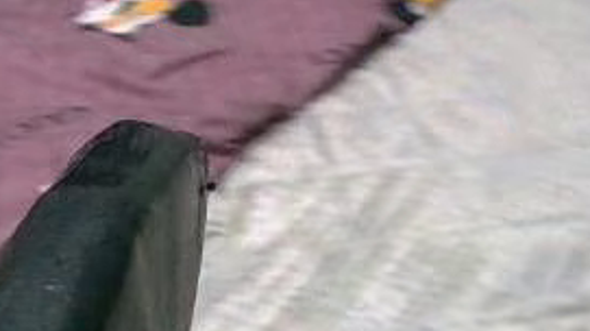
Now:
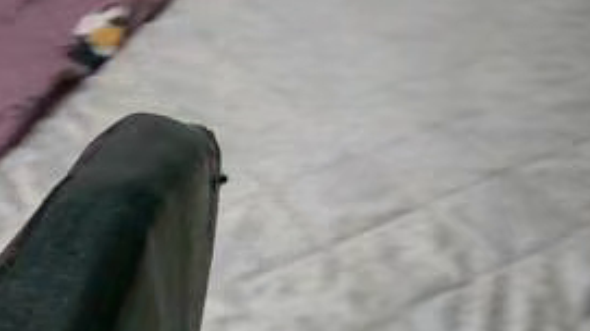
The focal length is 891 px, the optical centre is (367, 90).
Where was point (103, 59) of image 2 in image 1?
[416, 19]
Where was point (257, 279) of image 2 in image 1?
[576, 317]
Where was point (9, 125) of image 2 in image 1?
[325, 68]
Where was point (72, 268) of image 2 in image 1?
on the gripper
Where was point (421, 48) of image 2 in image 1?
out of view
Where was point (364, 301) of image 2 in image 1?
out of view
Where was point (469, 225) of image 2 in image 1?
out of view
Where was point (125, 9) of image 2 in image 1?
out of view
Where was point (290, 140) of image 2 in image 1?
out of view
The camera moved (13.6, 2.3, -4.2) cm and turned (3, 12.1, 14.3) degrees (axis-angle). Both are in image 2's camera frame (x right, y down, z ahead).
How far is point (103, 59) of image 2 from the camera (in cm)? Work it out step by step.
In image 1: (416, 19)
Lens distortion: small
With the camera's turn undone = (416, 19) rotated by (-3, -12.1, -14.3) degrees = (215, 79)
Shift in x = 215 - 103 = 112 px
Pixels from centre = 215 - 367 = -152 px
Depth = (focal length × move right - pixels from centre × move ahead) / shift = (891 × 13.6 - (-152) × (-4.2)) / 112 = (12117.6 - 638.4) / 112 = 11479.2 / 112 = 102.5 cm
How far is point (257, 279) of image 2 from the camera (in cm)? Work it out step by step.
In image 1: (576, 317)
Lens distortion: small
With the camera's turn undone = (576, 317) rotated by (-3, -12.1, -14.3) degrees = (441, 324)
Shift in x = 441 - 257 = 184 px
Pixels from centre = 441 - 367 = 74 px
Depth = (focal length × move right - pixels from centre × move ahead) / shift = (891 × 13.6 - 74 × (-4.2)) / 184 = (12117.6 - (-310.8)) / 184 = 12428.4 / 184 = 67.5 cm
